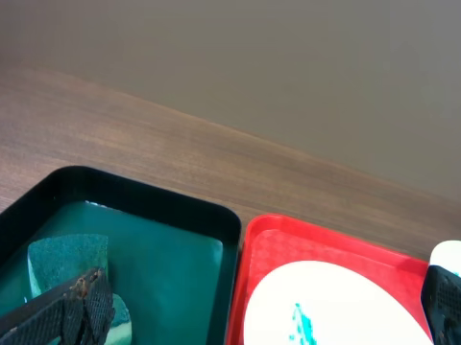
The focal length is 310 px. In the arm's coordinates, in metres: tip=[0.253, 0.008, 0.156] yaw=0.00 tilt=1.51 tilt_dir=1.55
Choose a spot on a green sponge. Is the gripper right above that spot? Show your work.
Green sponge: at (62, 255)
Going straight down, the gripper lands: below the image
Error right in the image ≈ -0.112 m
Error up in the image ≈ 0.102 m
Image right, in the arm's axes = (cos(yaw), sin(yaw)) = (cos(0.00), sin(0.00)) = (1.000, 0.000)
Image up, in the arm's axes = (-sin(yaw), cos(yaw)) = (0.000, 1.000)
Move = error right · image right + error up · image up = -0.112 · (1.000, 0.000) + 0.102 · (0.000, 1.000) = (-0.112, 0.102) m
New position = tip + move = (0.253, 0.008) + (-0.112, 0.102) = (0.141, 0.110) m
Length of the move = √((-0.112)² + 0.102²) = 0.151 m
Lined up (within 0.02 m)? 0.151 ≥ 0.02, so no
